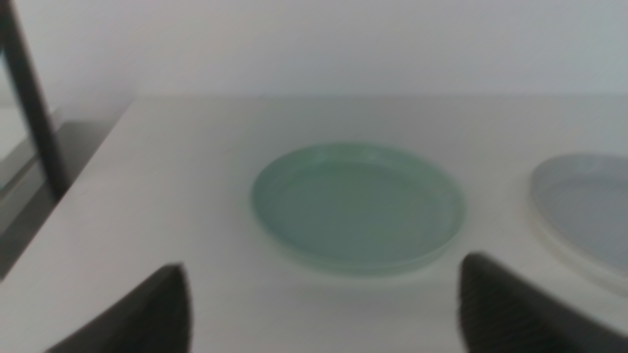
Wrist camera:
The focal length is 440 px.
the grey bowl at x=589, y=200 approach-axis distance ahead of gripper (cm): 28.4
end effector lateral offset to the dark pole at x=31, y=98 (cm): left by 23.9
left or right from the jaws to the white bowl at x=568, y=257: right
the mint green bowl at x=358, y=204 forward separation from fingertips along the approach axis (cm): 27.4
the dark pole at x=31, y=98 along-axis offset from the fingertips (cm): 27.1
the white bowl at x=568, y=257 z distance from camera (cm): 34.6
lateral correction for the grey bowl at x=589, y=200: right
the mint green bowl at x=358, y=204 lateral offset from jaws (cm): right by 3.8
